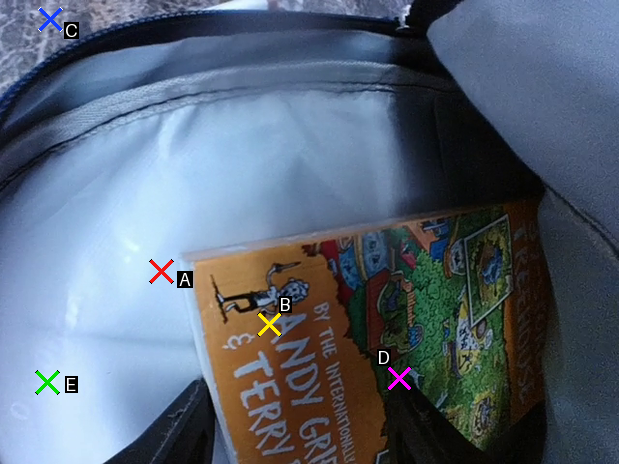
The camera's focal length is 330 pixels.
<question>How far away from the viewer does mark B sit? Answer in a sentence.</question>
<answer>Looking through the camera, mark B is about 0.084 m away.</answer>
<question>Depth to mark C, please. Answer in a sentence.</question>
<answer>The depth at mark C is 0.073 m.</answer>
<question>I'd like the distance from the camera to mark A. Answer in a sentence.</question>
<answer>The distance between the camera and mark A comes out to 0.093 m.</answer>
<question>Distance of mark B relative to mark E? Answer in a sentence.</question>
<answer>In the real scene, mark E and mark B are separated by 0.076 m, point to point.</answer>
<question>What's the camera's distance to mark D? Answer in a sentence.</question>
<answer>Mark D lies at roughly 0.099 m from the camera.</answer>
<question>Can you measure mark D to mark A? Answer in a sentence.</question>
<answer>Measured point to point, mark D and mark A are 0.084 m apart.</answer>
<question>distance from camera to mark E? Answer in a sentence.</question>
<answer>Looking through the camera, mark E is about 0.076 m away.</answer>
